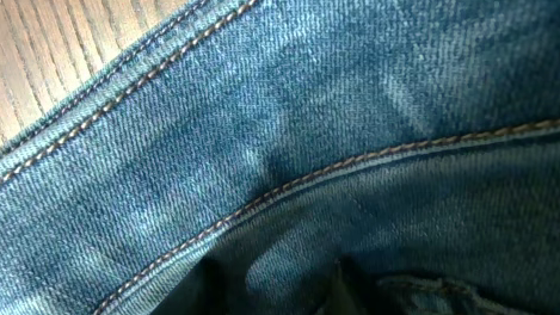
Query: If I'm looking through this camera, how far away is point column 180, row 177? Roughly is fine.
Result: 91 mm, roughly.
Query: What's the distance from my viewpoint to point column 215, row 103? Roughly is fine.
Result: The depth is 85 mm.
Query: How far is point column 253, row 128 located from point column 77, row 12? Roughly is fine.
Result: I get 57 mm.
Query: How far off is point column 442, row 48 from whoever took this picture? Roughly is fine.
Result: Depth: 77 mm.
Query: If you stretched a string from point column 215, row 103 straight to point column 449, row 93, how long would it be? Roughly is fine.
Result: About 49 mm apart.
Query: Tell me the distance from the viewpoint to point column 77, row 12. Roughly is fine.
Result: It's about 97 mm away.
